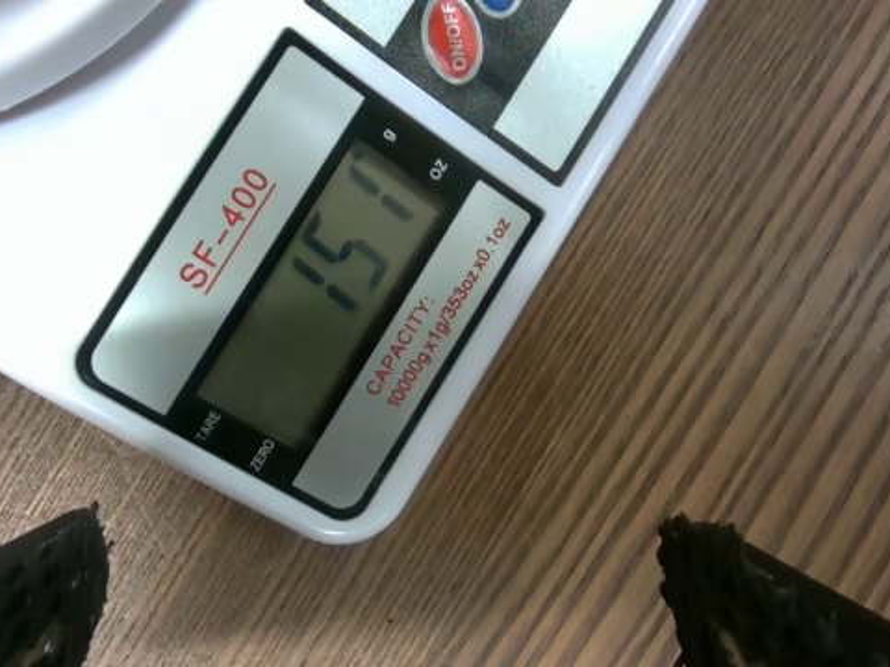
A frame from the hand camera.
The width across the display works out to 19 millimeters.
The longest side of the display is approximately 51 millimeters.
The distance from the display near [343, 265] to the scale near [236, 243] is 18 millimeters.
